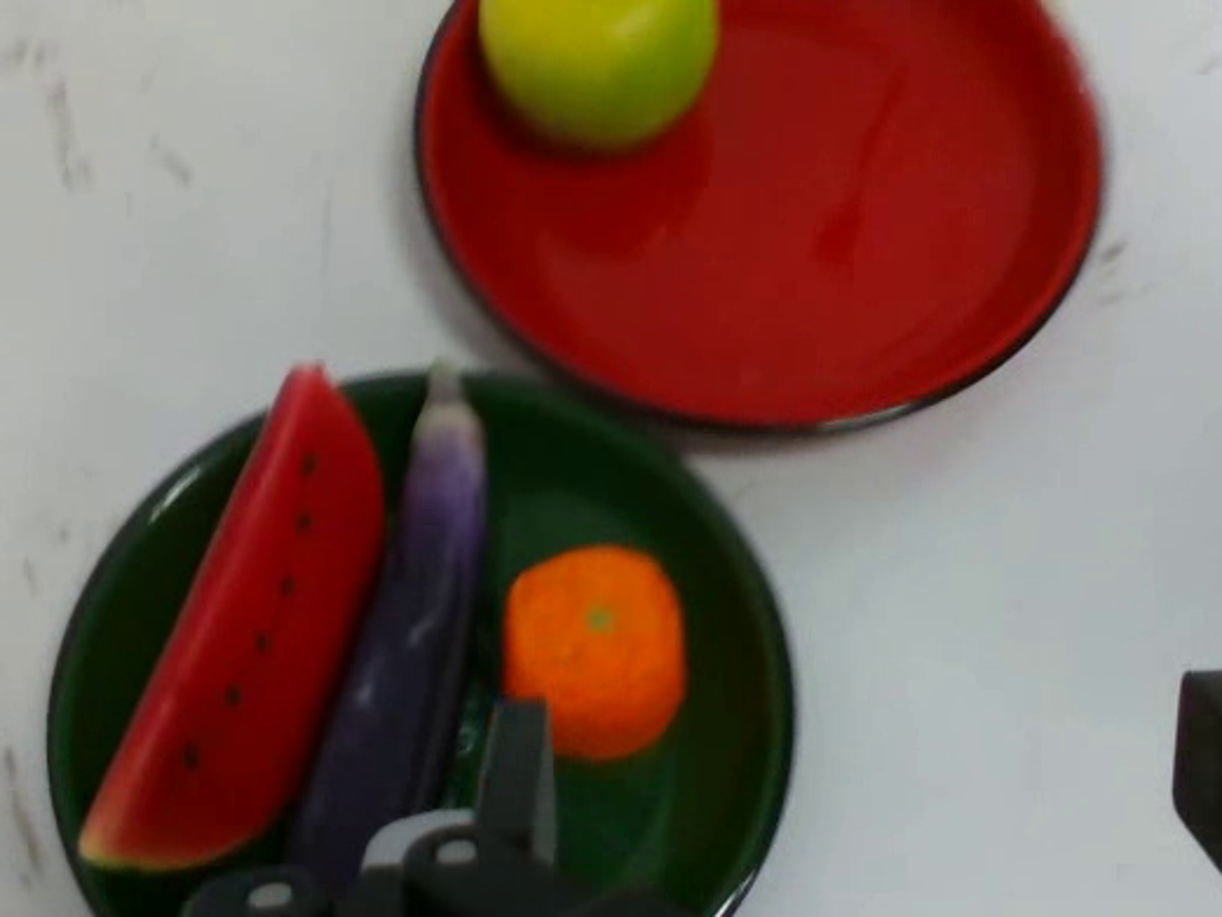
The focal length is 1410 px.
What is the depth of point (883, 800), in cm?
43.5
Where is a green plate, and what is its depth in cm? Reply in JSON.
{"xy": [735, 613], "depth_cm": 43.2}
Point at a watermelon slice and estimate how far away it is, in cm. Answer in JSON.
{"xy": [240, 632], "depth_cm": 38.3}
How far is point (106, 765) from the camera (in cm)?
41.1
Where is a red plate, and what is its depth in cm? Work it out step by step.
Position in the image: (866, 238)
Opposite edges: (430, 215), (1098, 215)
Size in pixels = 1098 − 430 = 668 px
True size ≈ 22.4 cm
Depth = focal length × true size / size in pixels = 1410 × 22.4 / 668 = 47.3 cm
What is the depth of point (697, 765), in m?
0.43
